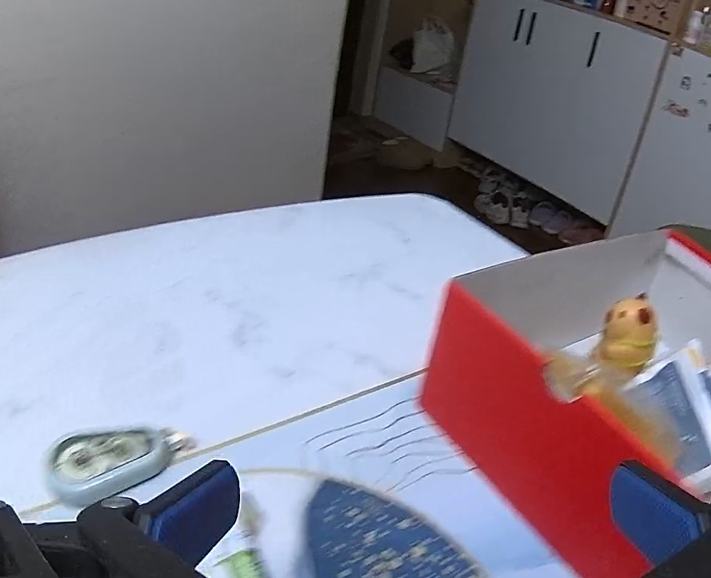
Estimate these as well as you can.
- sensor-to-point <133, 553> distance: 2.9 inches
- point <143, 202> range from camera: 48.0 inches
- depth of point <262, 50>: 47.2 inches
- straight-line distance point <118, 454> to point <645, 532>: 11.8 inches
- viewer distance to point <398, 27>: 114.9 inches
